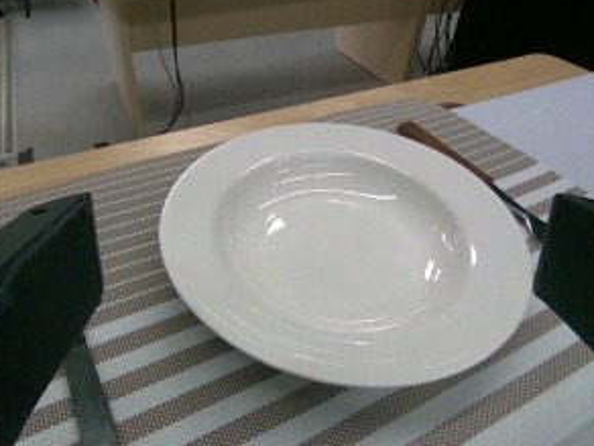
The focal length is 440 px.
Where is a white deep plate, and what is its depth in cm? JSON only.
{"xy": [344, 247], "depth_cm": 28.9}
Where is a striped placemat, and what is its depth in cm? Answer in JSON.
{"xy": [190, 392], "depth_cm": 21.6}
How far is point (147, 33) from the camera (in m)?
1.398
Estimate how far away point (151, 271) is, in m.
0.273
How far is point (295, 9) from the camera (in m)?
1.590
